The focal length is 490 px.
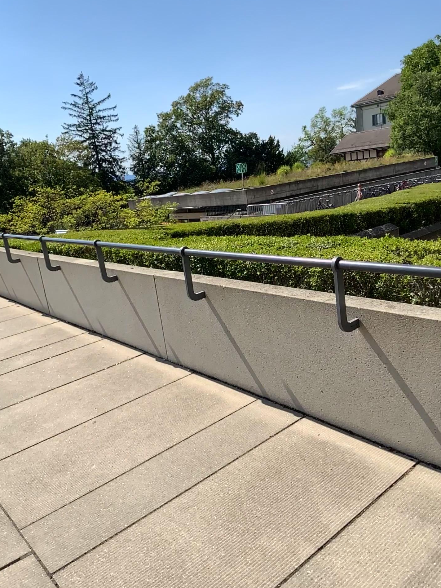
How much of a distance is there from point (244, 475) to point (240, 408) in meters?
0.74

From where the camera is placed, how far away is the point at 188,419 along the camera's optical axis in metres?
3.23

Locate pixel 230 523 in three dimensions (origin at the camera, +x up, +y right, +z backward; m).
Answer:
(-1.04, 0.05, -2.24)

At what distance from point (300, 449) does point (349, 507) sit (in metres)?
0.52

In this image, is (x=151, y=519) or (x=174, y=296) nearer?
(x=151, y=519)

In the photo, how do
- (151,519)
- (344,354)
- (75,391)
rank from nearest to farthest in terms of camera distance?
(151,519)
(344,354)
(75,391)

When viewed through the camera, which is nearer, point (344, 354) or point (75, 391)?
point (344, 354)

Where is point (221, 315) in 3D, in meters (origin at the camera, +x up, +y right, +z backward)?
(-0.15, 0.01, -3.54)

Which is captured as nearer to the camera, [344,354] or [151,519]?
[151,519]

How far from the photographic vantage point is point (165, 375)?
158 inches

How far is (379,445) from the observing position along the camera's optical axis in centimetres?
271

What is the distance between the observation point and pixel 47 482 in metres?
2.72

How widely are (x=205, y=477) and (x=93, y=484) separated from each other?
0.60m

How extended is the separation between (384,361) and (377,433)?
0.45 meters

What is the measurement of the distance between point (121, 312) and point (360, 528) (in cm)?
314

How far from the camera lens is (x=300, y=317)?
117 inches

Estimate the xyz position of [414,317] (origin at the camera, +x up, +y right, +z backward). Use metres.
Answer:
(-0.11, 0.94, -2.39)

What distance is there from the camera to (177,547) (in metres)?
2.15

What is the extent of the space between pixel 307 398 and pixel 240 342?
63 cm

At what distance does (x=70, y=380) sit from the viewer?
404cm

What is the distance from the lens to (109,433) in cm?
316

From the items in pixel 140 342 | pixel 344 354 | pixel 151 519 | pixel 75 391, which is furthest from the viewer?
pixel 140 342

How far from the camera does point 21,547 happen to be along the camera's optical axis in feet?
7.44
